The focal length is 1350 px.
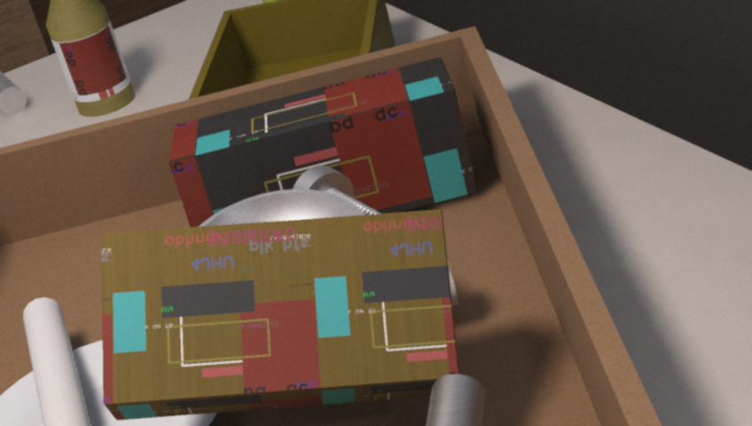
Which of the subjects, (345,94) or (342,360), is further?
(345,94)

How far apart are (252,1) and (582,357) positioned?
0.771 m

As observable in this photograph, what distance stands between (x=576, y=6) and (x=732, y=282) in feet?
1.389

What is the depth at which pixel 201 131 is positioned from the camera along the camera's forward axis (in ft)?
3.052

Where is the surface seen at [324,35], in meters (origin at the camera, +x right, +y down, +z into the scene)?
(-0.046, -0.157, 1.196)

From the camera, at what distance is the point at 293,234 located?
0.696 metres

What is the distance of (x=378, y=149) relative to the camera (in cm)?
90.1

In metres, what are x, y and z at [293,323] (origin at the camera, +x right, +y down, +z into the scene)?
(-0.042, 0.055, 0.679)

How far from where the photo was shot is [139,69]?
128.5cm

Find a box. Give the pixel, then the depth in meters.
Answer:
(275, 314), 0.681 meters

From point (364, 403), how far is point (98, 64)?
54.6 centimetres

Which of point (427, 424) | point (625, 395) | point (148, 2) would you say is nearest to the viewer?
point (625, 395)

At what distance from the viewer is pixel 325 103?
92.2cm

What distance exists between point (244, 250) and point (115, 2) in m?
3.340

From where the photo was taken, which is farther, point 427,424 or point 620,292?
point 620,292

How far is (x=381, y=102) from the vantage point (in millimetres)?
898

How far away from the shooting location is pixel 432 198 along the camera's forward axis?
3.013 ft

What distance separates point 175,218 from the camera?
999 millimetres
